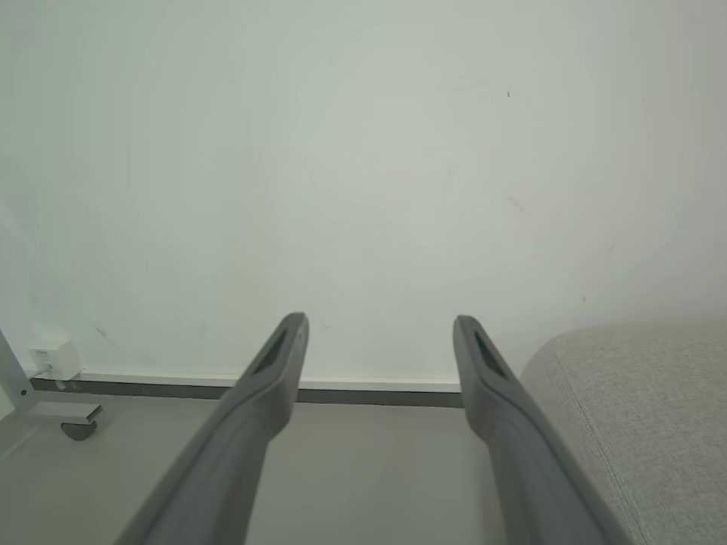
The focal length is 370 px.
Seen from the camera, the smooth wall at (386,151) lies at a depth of 0.60 m.
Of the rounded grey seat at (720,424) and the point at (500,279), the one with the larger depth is the point at (500,279).
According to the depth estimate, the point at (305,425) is 0.77 m from the camera.
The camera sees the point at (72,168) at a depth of 0.71 m.
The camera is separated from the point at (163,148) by 0.67 m.
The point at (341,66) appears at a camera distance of 0.57 m.
